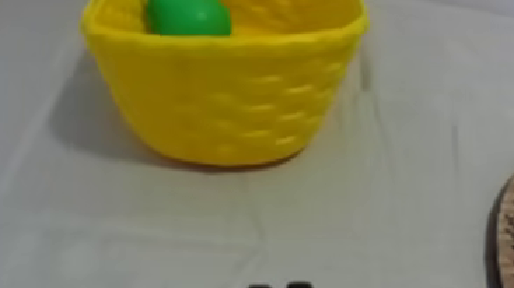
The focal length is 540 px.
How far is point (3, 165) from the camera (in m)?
0.400
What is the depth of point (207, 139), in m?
0.378
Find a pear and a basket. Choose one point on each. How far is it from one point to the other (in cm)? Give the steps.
Pear: pixel (184, 10), depth: about 44.1 cm
Basket: pixel (227, 90), depth: about 34.1 cm
Difference in the image plane: about 10.7 cm
Depth difference = 44.1 - 34.1 = 10.0 cm
Total distance = sqrt(difference in the image plane^2 + depth difference^2) = sqrt(10.7^2 + 10.0^2) = 14.6 cm
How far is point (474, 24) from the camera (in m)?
0.586
